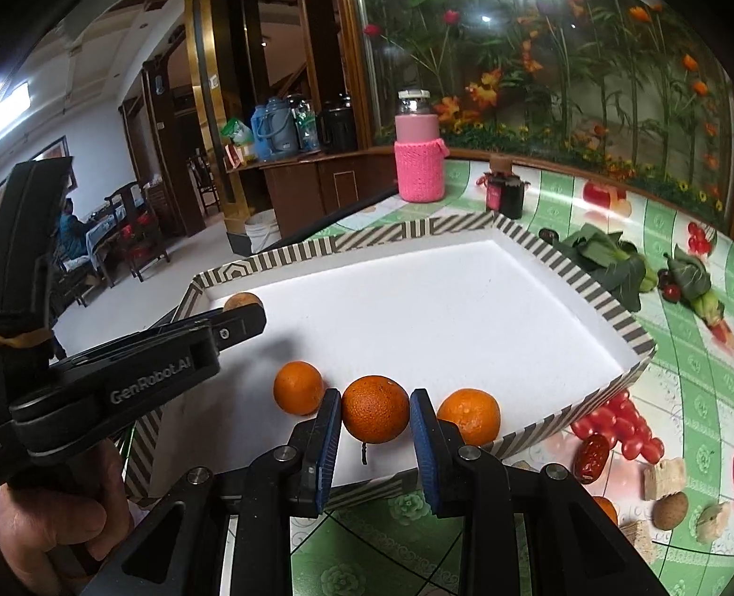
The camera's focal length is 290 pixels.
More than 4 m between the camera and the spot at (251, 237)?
No
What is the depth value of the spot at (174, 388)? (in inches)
2.9 in
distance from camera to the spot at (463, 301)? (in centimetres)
23.0 cm
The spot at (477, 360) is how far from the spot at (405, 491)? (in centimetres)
9.8 cm
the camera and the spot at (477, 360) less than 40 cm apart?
Yes
